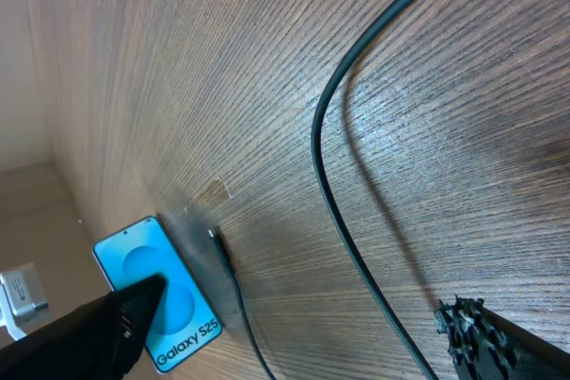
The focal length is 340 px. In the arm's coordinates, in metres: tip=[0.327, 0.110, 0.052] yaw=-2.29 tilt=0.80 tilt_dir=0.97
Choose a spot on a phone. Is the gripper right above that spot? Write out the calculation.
Phone: at (135, 253)
Going straight down, the gripper lands at: (405, 221)
Gap right in the image ~ -0.245 m
Gap up in the image ~ -0.144 m
Image right, in the arm's axes = (cos(yaw), sin(yaw)) = (cos(-2.29), sin(-2.29)) = (-0.659, -0.752)
Image up, in the arm's axes = (-sin(yaw), cos(yaw)) = (0.752, -0.659)
Move = gap right * image right + gap up * image up = -0.245 * (-0.659, -0.752) + (-0.144) * (0.752, -0.659) = (0.053, 0.279) m
Target = tip + move = (0.327, 0.110) + (0.053, 0.279) = (0.380, 0.389) m
Distance to move = sqrt(0.053**2 + 0.279**2) = 0.284 m
Lined up (within 0.02 m)? 0.284 >= 0.02, so no
